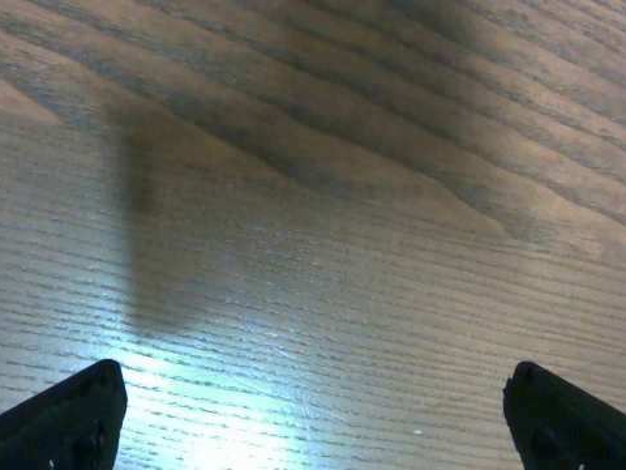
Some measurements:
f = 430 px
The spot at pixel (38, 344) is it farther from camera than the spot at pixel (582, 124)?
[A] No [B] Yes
[A]
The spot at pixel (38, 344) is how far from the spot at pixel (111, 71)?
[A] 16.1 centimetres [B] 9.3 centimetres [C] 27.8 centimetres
[B]
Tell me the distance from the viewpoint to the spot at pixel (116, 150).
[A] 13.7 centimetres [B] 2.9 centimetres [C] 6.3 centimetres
[A]
